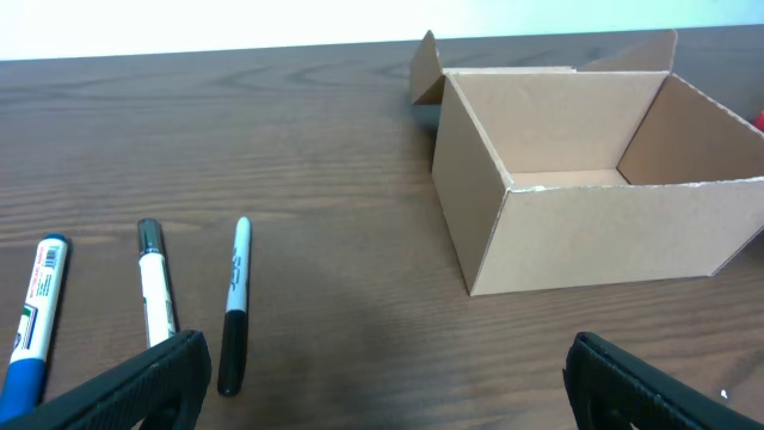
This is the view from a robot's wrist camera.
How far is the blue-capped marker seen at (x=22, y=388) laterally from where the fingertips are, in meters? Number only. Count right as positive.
-0.190

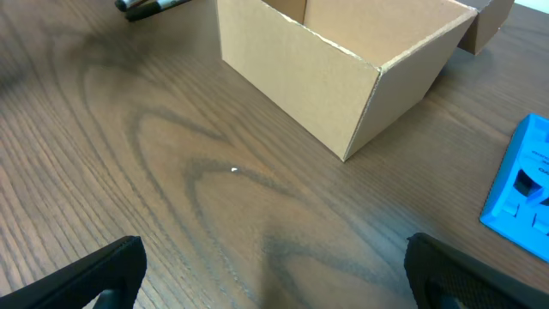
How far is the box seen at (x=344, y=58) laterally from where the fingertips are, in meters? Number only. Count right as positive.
0.048

